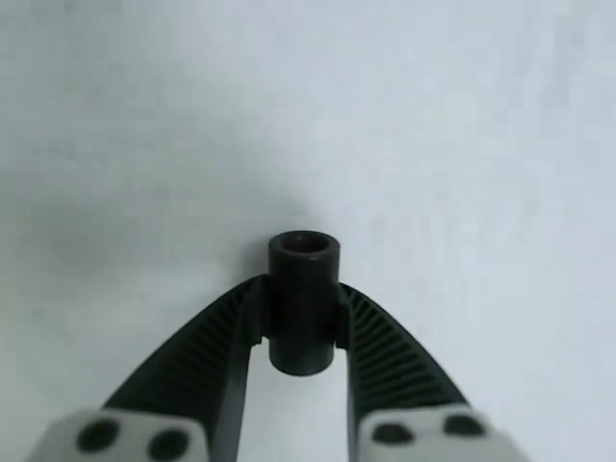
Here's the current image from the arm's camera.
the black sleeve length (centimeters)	4.1
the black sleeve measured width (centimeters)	2.0
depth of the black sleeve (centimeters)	11.0
